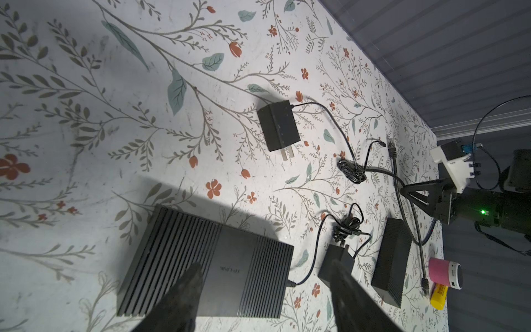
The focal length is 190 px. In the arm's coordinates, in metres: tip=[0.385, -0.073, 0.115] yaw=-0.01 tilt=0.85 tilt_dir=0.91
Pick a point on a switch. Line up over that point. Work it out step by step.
Switch: at (207, 264)
Spot straight below the gripper: (211, 245)
Error right in the image ≈ -0.003 m
Error up in the image ≈ -0.014 m
Image right, in the arm's axes = (cos(yaw), sin(yaw)) = (cos(-0.01), sin(-0.01)) = (1.000, -0.010)
Image up, in the arm's axes = (-sin(yaw), cos(yaw)) = (0.010, 1.000)
Move = error right · image right + error up · image up = -0.003 · (1.000, -0.010) + (-0.014) · (0.010, 1.000) = (-0.003, -0.014) m
Target = tip + move = (0.385, -0.073) + (-0.003, -0.014) = (0.382, -0.087) m
Length of the move = √((-0.003)² + (-0.014)²) = 0.014 m
Lined up already (within 0.02 m)? 0.014 < 0.02, so yes
